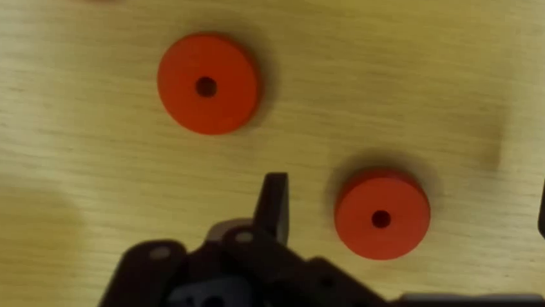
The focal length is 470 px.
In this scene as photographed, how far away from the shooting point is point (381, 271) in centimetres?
19.8

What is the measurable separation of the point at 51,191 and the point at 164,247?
11.0cm

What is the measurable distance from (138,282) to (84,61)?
107mm

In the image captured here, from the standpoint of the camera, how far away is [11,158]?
200mm

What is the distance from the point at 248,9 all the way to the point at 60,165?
0.320 ft

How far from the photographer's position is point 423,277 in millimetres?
196

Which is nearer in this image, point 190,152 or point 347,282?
point 347,282

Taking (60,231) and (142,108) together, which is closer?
(142,108)

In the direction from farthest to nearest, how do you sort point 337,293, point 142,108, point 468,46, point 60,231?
1. point 60,231
2. point 142,108
3. point 468,46
4. point 337,293

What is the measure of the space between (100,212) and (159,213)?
24 mm

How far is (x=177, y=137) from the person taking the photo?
0.615 feet

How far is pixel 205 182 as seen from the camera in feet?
0.633

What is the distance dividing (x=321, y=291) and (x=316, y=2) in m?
0.108

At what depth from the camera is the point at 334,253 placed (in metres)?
0.197

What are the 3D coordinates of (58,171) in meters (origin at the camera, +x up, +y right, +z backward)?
(-0.007, -0.084, -0.199)

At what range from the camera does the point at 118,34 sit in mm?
176

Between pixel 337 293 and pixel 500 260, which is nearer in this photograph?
pixel 337 293

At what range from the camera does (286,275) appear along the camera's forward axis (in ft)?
0.312

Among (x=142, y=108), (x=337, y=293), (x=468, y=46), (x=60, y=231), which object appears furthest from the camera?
(x=60, y=231)

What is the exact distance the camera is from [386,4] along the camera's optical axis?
0.525 ft

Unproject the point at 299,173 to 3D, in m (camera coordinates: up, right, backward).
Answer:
(-0.008, 0.011, -0.187)

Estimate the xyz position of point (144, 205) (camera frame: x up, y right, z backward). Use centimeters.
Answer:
(-2.1, -5.1, -20.0)

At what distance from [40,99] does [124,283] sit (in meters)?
0.114
